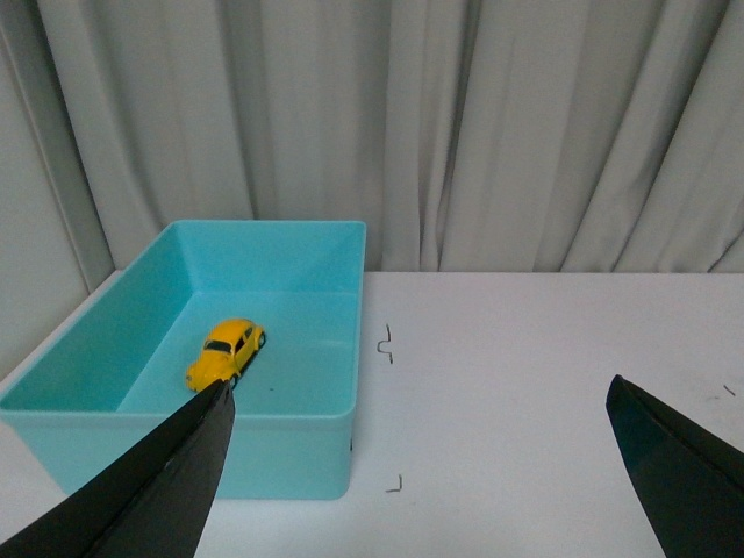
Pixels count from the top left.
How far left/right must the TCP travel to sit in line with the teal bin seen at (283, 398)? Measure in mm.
left 94
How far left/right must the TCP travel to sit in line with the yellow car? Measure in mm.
left 139
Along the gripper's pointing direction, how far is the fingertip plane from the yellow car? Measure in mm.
284
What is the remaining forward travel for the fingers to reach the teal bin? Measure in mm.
257
